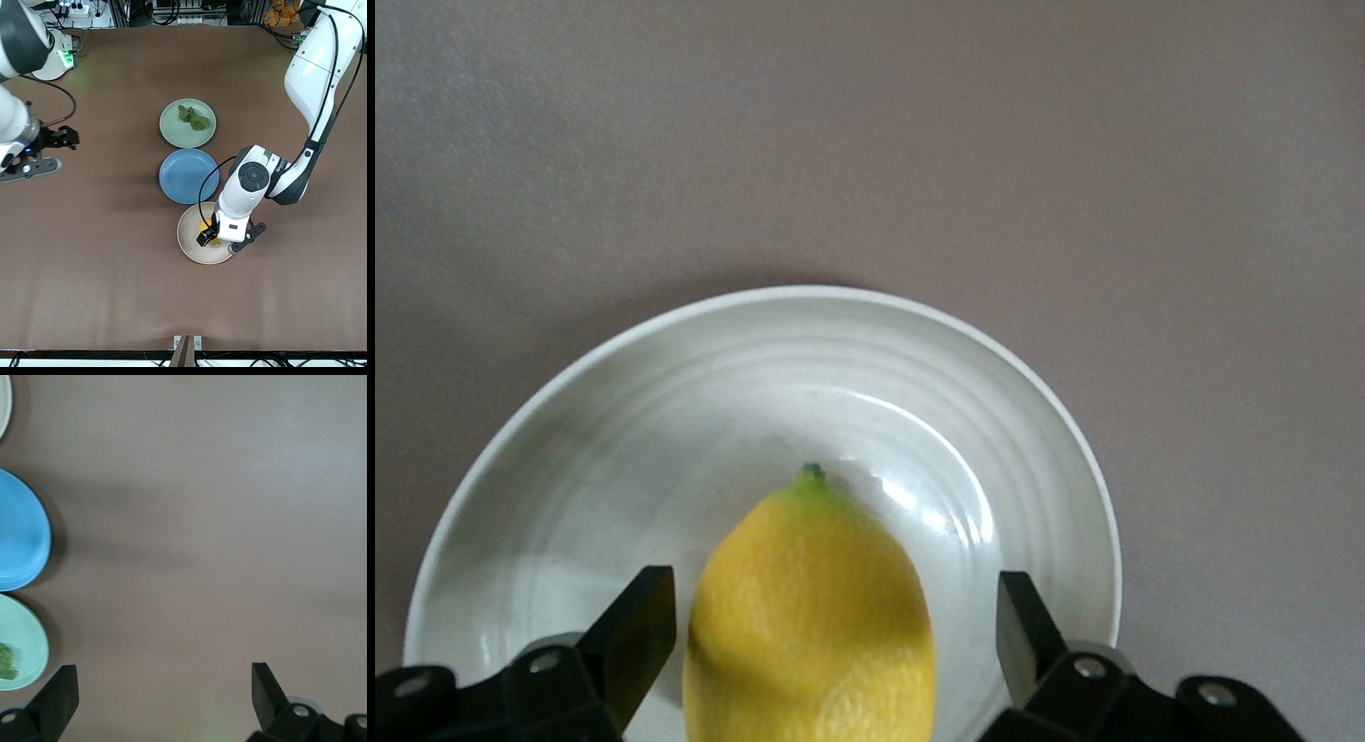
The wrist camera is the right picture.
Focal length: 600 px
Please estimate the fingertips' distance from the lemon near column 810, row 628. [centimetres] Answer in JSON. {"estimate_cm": 3.4}
